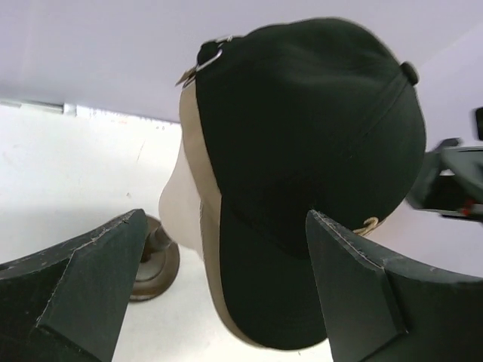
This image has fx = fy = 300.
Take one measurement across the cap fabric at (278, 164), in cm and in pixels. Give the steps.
Physical size ≈ 21.6 cm
Edge pixels: (209, 287), (358, 25)
Apparent size = √((358 − 209)² + (287 − 25)²) = 301 px
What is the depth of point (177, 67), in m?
0.587
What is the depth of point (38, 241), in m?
0.440
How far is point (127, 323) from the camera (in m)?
0.462
